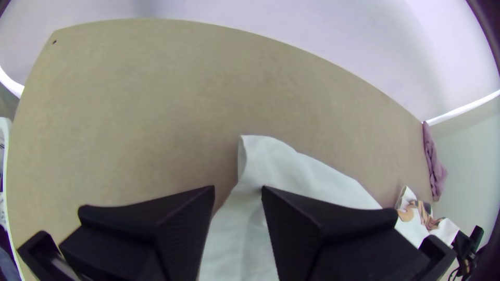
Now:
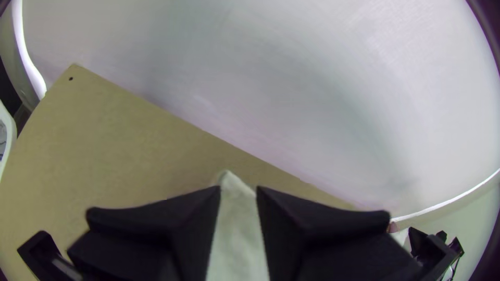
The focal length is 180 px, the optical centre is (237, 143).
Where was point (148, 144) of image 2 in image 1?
[149, 50]
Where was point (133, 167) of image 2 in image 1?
[138, 77]
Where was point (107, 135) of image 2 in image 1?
[101, 61]
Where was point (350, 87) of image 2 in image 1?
out of view
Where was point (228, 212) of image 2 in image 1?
[264, 96]
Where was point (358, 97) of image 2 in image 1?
out of view
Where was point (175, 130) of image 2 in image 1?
[177, 31]
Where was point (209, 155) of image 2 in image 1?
[223, 43]
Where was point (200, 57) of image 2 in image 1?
out of view
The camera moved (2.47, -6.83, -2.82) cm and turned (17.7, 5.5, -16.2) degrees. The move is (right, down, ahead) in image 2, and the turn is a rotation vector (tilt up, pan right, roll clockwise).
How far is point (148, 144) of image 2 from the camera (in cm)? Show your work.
Match in image 1: (149, 50)
Lens distortion: too large to triangulate
Estimated depth ≈ 19.1 cm
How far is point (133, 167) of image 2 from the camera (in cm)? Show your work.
Match in image 1: (138, 77)
Lens distortion: too large to triangulate
Estimated depth ≈ 17.3 cm
